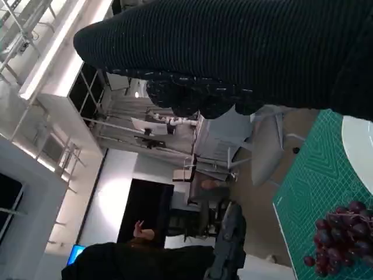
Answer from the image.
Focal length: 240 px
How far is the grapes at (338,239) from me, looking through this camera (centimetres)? 34.5
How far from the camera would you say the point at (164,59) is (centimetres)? 7.6
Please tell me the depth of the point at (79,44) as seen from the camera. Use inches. 3.5
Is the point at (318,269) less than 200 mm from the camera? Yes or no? no
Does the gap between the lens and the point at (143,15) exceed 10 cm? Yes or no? no
